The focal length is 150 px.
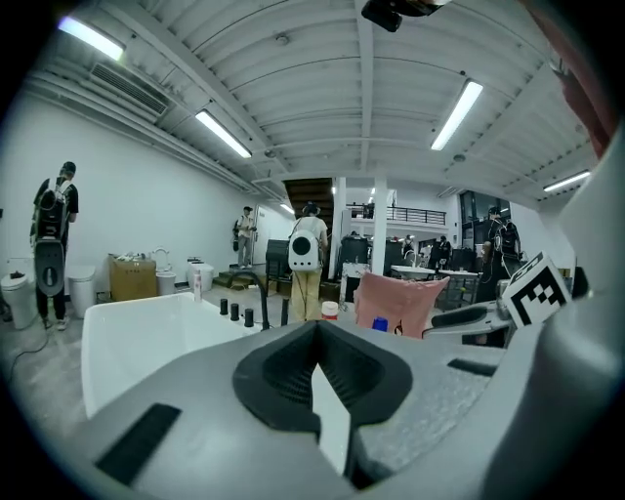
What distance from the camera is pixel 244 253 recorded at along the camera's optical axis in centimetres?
411.1

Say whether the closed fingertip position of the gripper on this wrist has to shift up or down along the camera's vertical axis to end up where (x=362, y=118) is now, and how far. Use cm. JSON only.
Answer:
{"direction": "up", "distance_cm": 175.0}

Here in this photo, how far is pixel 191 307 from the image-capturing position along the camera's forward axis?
30.39 inches

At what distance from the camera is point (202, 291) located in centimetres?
239.0

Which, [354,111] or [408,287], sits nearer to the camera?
[408,287]

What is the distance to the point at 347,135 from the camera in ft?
6.81

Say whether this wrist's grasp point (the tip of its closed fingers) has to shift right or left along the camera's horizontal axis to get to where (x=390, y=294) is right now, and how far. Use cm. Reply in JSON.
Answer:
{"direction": "right", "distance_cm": 46.3}

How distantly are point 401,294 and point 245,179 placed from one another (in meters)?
4.43

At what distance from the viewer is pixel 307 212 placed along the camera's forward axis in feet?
5.85

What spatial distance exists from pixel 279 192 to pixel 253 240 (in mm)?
1758

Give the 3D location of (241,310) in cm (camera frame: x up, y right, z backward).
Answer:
(-95.6, -109.1, -198.3)

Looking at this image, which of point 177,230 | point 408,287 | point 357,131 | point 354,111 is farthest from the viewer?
point 177,230

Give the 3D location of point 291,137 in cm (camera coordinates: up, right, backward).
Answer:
(193.6, -40.6, -224.3)

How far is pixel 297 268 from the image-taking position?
56.53 inches

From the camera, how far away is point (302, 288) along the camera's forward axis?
5.637 ft

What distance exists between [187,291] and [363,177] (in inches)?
170.46

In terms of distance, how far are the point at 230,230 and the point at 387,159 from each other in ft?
13.72

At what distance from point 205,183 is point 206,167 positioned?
39.8 cm

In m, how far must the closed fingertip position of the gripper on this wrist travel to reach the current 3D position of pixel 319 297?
2.91

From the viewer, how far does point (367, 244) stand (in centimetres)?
298.6

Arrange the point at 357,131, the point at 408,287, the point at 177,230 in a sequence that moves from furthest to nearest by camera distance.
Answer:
1. the point at 177,230
2. the point at 357,131
3. the point at 408,287

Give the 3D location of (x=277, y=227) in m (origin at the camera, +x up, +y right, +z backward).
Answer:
(0.771, -1.446, -5.692)

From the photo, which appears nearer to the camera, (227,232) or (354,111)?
(354,111)

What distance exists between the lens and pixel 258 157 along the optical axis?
111.71 inches

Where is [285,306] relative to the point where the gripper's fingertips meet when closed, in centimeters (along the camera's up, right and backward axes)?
(-19.8, -12.9, -47.9)

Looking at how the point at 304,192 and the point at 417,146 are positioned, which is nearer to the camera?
the point at 417,146

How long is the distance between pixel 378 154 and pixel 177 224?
4.16 m
